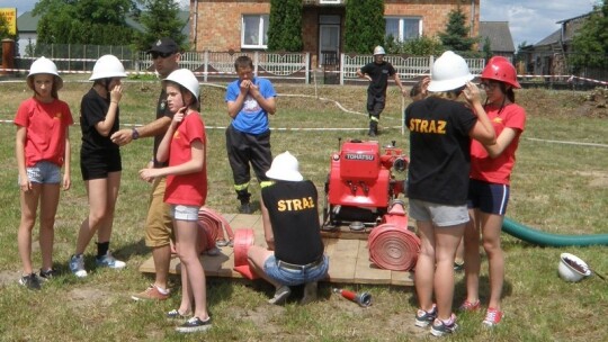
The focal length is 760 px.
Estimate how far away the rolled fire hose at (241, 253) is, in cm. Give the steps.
Opposite edges: (242, 228), (247, 278)
Real size ≈ 38.6 cm
Apparent size = √((247 − 242)² + (278 − 228)²) = 50 px
Distance = focal length × real size / apparent size = 760 × 38.6 / 50 = 586.7 cm
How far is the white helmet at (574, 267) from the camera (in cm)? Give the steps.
Opposite edges: (557, 270), (591, 270)
Real size ≈ 26.3 cm
Apparent size = 591 − 557 = 34 px
Distance = focal length × real size / apparent size = 760 × 26.3 / 34 = 587.9 cm
